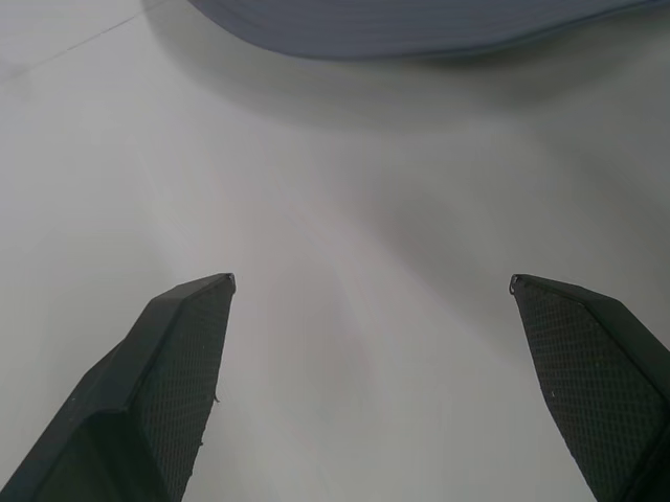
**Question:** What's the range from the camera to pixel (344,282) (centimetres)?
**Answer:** 17.2

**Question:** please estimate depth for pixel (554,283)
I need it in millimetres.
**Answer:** 90

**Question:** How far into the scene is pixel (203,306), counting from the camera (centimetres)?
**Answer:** 8.1

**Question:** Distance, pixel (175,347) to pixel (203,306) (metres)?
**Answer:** 0.015

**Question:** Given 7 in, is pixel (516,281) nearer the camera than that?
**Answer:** yes

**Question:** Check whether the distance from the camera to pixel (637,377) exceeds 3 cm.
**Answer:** yes

